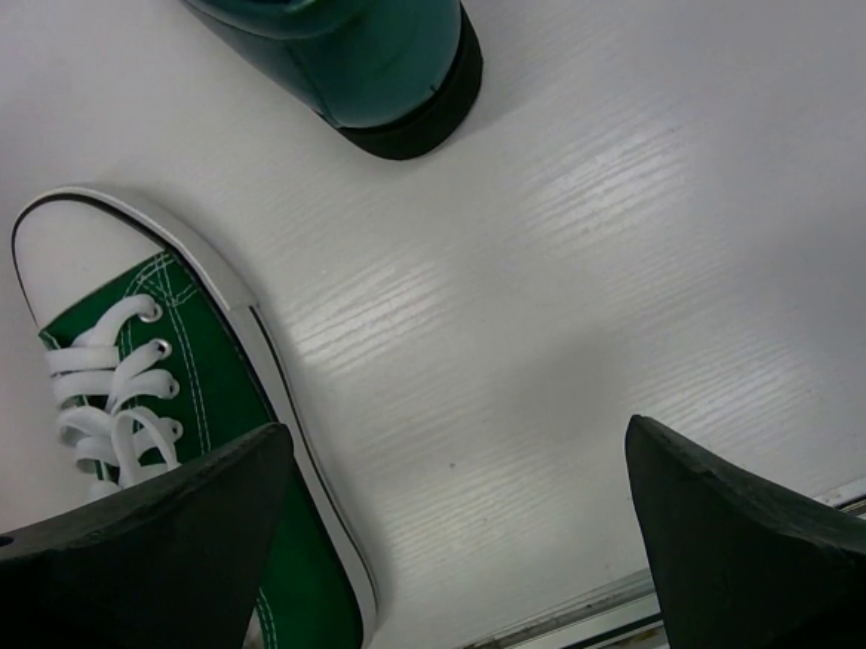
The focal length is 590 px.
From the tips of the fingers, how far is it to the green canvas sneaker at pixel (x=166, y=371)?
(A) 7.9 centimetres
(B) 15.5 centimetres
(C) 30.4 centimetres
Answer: (B)
